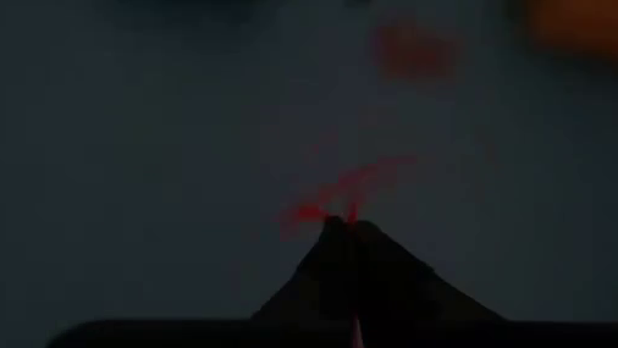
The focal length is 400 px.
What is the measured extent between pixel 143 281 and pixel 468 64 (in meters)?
0.300

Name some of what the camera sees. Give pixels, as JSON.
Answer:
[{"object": "red rubber band", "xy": [349, 187]}]

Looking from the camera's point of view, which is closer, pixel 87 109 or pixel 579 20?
pixel 87 109

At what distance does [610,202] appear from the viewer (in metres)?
0.303

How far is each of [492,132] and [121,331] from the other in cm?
32.5

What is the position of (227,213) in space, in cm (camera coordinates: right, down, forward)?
(-5.2, 2.5, 25.7)

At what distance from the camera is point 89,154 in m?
0.259

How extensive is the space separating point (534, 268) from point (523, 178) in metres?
0.069

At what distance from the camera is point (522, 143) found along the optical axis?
312 mm

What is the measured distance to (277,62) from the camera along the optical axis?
0.306 meters

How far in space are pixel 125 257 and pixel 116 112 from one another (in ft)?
0.326

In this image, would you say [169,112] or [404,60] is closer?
[169,112]

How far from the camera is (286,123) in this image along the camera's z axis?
0.943 ft

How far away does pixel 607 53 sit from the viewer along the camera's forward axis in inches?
14.33

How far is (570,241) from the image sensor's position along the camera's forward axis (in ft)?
0.933

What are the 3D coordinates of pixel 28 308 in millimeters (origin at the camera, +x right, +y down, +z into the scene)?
(-154, 74, 221)

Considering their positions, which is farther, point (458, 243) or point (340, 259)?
point (458, 243)

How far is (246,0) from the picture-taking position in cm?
32.6
